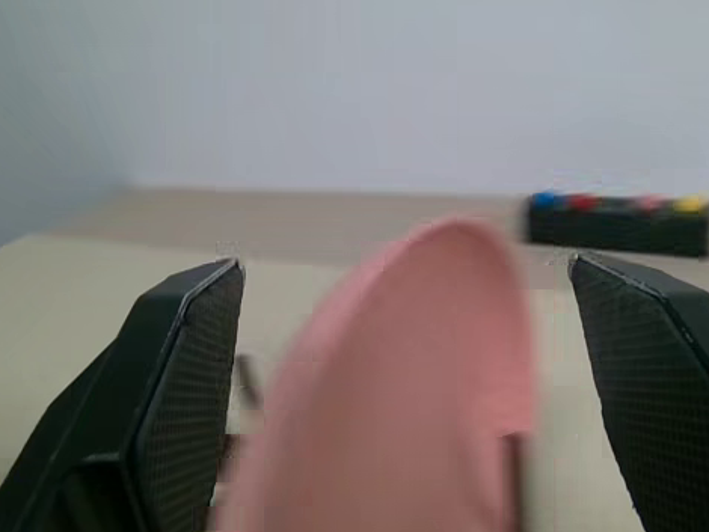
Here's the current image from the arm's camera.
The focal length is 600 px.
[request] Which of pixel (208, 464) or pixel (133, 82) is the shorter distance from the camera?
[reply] pixel (208, 464)
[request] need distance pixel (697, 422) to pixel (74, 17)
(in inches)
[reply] 37.2 in
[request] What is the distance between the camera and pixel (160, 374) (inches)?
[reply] 2.6 in
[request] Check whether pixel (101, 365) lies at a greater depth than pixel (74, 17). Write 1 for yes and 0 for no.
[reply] 0
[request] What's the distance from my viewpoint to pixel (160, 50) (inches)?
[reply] 31.4 in
